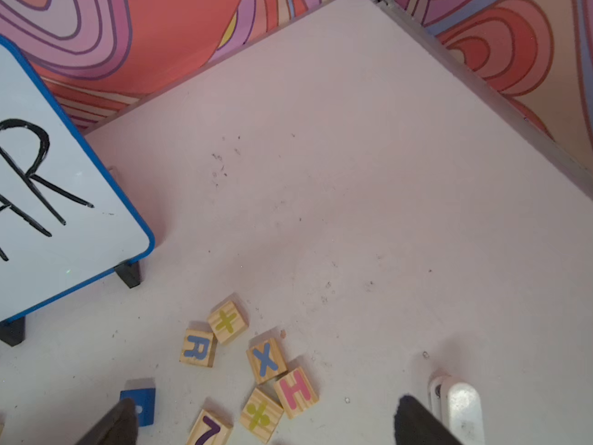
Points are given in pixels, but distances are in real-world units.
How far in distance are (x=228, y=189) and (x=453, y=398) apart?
0.296 meters

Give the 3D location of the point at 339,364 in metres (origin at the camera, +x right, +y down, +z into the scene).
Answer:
(0.039, 0.122, 0.281)

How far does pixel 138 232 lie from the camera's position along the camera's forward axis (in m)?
0.313

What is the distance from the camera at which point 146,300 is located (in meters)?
0.328

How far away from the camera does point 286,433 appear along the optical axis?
10.27 inches

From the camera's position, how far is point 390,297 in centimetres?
30.3

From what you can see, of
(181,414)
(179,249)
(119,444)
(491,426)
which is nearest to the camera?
(119,444)

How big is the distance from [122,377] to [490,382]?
0.342 meters

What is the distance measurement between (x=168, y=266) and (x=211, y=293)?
6.4 cm

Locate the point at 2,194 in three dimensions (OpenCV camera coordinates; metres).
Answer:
(-0.265, -0.023, 0.257)

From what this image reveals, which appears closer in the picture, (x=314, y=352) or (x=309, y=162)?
(x=314, y=352)

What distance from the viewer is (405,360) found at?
27.8 centimetres

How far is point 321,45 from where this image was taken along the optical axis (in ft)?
1.538

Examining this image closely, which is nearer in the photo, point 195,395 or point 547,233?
point 195,395

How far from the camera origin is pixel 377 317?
0.972ft

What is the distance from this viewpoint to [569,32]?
0.348 meters

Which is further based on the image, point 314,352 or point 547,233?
point 547,233

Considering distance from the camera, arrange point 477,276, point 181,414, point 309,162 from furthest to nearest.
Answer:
1. point 309,162
2. point 477,276
3. point 181,414

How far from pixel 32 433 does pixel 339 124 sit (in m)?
0.465

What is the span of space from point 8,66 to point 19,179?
8.8 cm

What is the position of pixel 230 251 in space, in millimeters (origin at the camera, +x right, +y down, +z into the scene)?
(-76, 31, 342)

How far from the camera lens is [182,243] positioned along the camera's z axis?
354 mm

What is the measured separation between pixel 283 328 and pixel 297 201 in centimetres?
13.5
